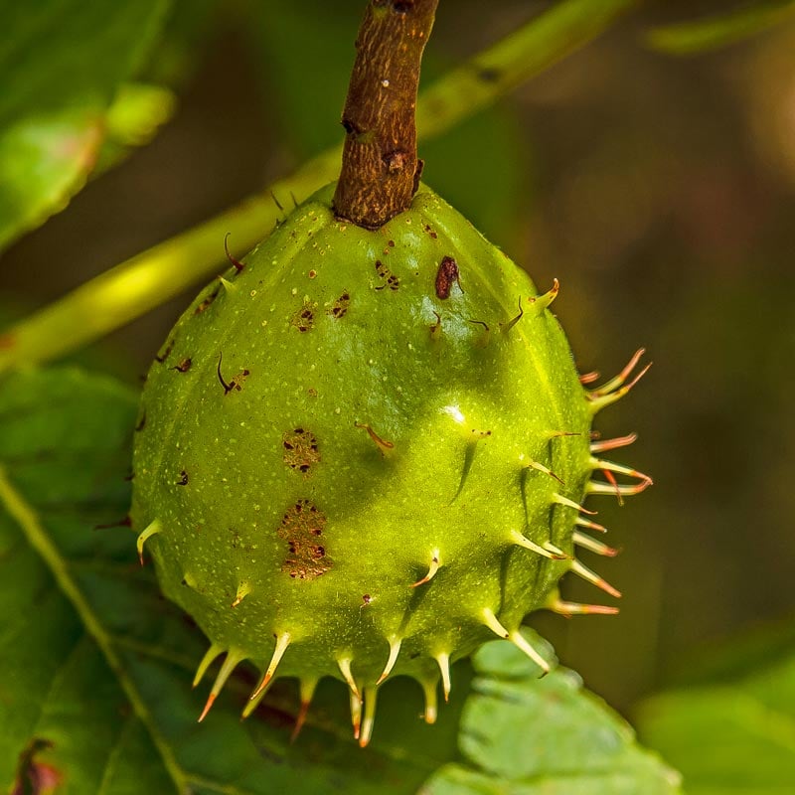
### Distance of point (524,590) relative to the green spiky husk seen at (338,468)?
approximately 0.030 meters

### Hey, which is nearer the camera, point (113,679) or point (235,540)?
point (235,540)

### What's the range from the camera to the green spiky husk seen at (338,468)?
approximately 0.174 meters

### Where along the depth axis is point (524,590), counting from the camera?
approximately 0.190 meters

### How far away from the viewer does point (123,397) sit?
approximately 0.240 meters

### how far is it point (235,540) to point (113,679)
approximately 0.051 meters

